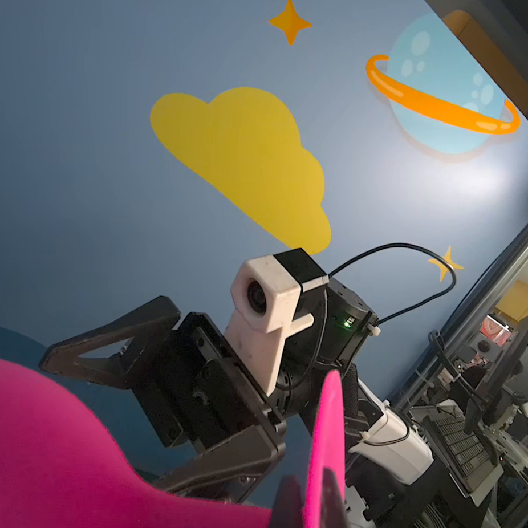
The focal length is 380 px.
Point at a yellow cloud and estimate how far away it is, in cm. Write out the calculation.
Location: (234, 138)
Edge pixels: (224, 195), (290, 113)
Span in the image = sqrt((290 - 224)^2 + (195 - 113)^2) = 105 px
Actual span: about 16.8 cm
Depth = focal length * actual span / span in the image = 380 * 16.8 / 105 = 60.8 cm
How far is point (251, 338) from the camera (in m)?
0.254
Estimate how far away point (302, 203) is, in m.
0.680
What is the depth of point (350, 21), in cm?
60.6
